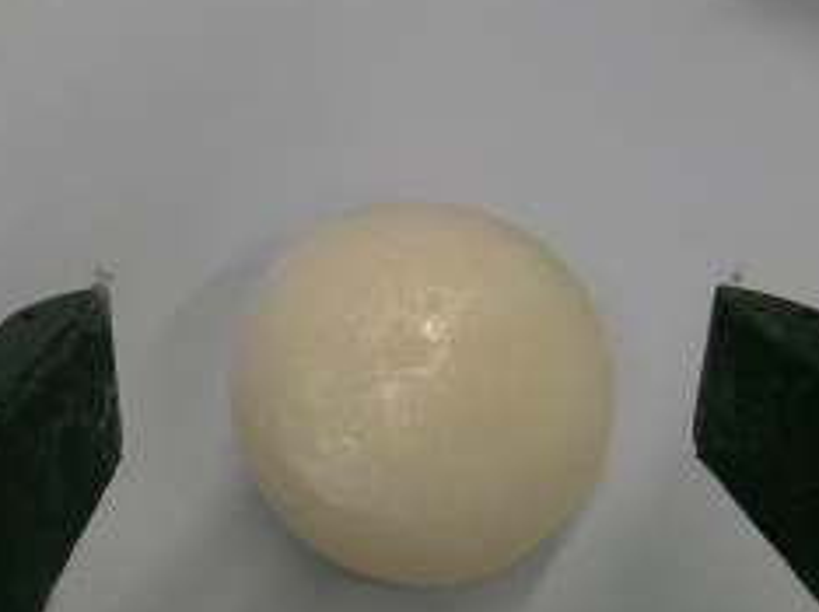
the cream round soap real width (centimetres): 6
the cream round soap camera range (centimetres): 12
